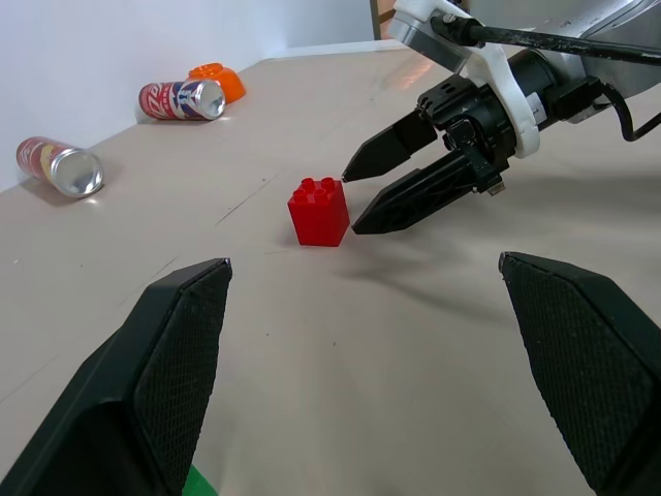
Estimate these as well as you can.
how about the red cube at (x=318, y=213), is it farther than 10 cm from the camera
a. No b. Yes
b
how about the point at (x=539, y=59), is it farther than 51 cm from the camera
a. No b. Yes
a
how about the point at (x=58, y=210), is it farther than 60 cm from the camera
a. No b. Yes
a
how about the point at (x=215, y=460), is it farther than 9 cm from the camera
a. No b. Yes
b
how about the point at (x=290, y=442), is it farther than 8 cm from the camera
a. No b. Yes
b
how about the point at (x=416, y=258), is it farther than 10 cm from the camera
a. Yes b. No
a
